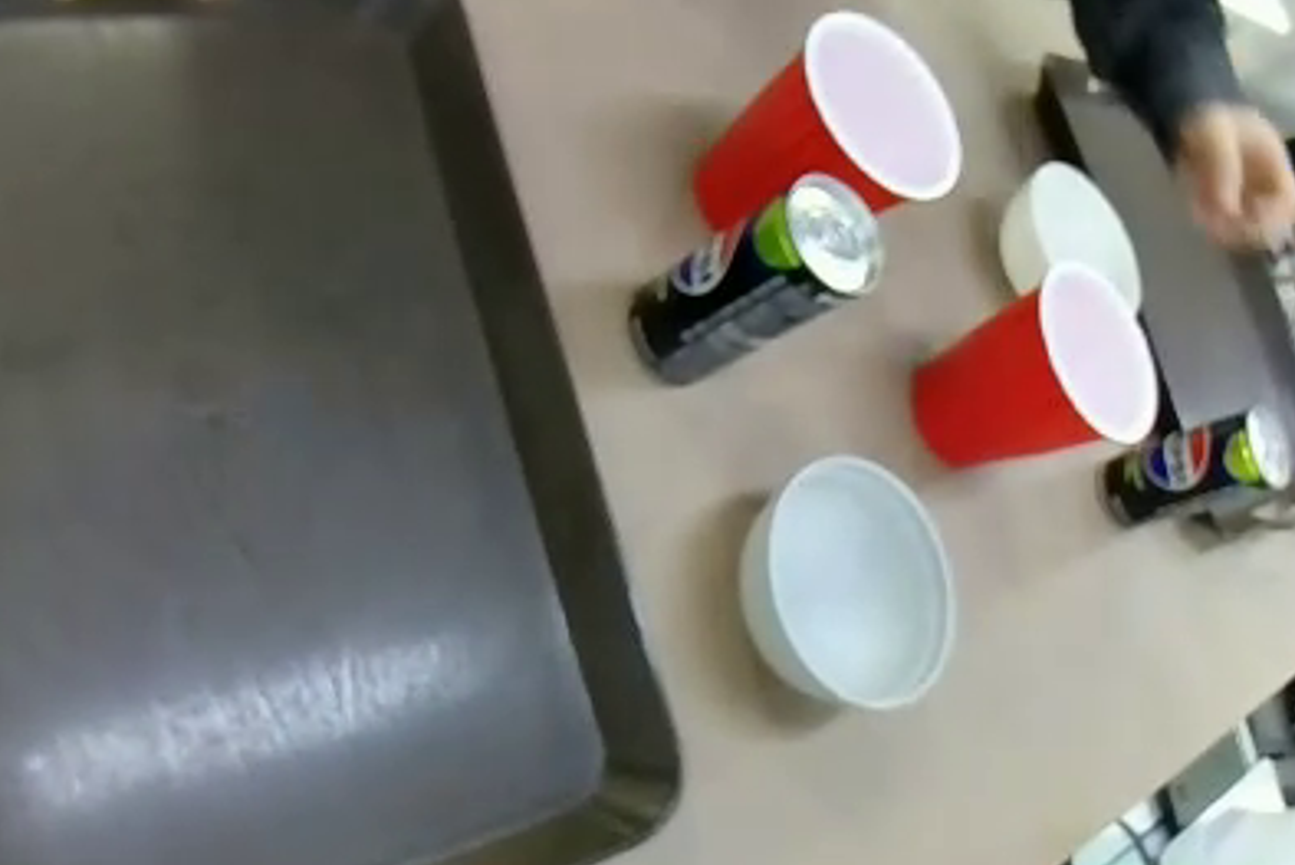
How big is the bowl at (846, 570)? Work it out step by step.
Physical size ≈ 11.1 cm
Opposite edges: (847, 458), (847, 705)
Apparent size = 705 - 458 = 247 px
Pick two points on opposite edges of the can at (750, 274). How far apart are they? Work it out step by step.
Physical size ≈ 4.7 cm
Opposite edges: (728, 230), (780, 333)
Apparent size = √((780 - 728)² + (333 - 230)²) = 115 px
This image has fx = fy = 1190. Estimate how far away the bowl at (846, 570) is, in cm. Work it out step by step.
Depth = focal length × physical size / apparent size = 1190 × 11.1 / 247 = 53.5 cm
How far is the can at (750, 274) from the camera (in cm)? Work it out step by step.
Depth = focal length × physical size / apparent size = 1190 × 4.7 / 115 = 48.6 cm
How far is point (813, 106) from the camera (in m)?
0.501
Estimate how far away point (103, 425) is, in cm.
37.1
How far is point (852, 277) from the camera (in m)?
0.471
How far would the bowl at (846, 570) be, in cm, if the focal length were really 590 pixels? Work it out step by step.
Depth = focal length × physical size / apparent size = 590 × 11.1 / 247 = 26.5 cm
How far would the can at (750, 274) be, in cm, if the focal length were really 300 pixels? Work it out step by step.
Depth = focal length × physical size / apparent size = 300 × 4.7 / 115 = 12.3 cm
